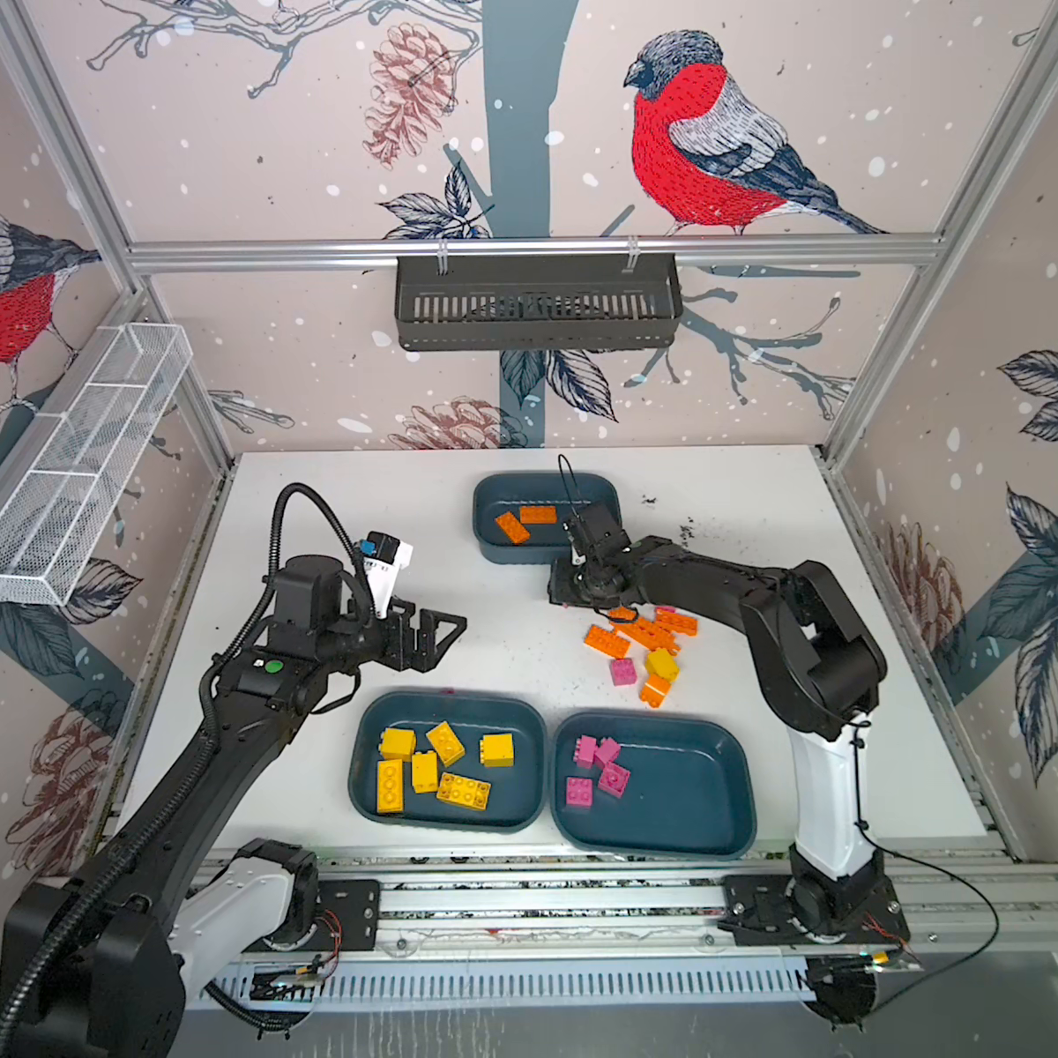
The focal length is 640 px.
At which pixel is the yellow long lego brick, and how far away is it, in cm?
(390, 773), 85.2 cm
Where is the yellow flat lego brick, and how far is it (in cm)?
(442, 738), 87.7 cm
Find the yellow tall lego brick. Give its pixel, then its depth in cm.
(425, 764), 83.9 cm
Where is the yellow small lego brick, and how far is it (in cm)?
(663, 664), 93.8 cm
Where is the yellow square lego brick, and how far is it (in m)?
(496, 749), 0.853 m
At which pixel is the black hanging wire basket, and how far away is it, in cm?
(476, 302), 110.3 cm
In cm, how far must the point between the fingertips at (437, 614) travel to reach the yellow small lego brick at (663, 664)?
35.9
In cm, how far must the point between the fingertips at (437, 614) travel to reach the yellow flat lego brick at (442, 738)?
19.8
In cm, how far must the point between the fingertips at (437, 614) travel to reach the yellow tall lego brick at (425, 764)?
20.8
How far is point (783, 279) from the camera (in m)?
1.029
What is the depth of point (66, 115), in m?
0.815
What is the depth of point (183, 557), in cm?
116.0
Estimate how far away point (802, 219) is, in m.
0.959
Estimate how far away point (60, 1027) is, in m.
0.396
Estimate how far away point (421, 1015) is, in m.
0.684
